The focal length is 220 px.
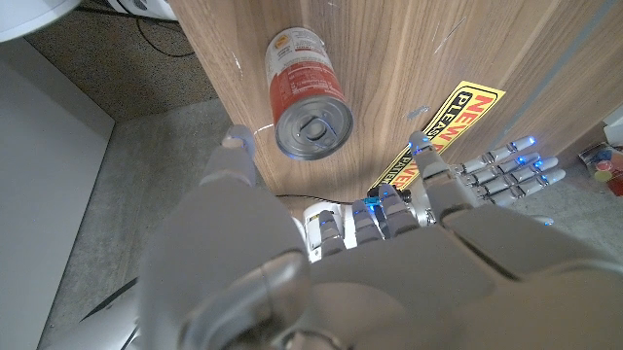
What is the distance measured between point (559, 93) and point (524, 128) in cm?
7.5

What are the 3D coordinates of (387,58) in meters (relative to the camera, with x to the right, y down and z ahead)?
(0.088, -0.136, 0.251)

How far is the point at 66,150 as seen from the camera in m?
0.90

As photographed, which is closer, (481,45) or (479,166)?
(481,45)

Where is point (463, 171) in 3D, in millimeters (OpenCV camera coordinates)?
(241, -21, 344)

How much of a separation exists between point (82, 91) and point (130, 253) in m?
0.80

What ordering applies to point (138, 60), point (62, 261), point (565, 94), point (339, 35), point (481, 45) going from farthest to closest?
point (138, 60) → point (62, 261) → point (565, 94) → point (481, 45) → point (339, 35)

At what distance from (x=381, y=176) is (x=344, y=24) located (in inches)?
12.00

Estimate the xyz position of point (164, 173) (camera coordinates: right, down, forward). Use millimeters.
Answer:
(-680, -52, 988)

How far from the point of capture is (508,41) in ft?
0.88

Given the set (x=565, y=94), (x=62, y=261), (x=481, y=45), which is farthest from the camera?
(x=62, y=261)

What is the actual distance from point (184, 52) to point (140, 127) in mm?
452

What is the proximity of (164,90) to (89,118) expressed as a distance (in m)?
0.35

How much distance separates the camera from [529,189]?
0.30 m

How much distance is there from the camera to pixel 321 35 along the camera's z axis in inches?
8.53

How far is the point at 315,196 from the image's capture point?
0.47 meters

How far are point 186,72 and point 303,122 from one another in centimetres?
118.8

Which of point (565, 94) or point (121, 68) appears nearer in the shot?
point (565, 94)

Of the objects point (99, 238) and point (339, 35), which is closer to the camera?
point (339, 35)

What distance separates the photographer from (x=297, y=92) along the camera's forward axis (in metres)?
0.16

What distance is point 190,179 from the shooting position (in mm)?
960

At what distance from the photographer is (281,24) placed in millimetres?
202

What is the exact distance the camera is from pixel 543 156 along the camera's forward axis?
0.56 m
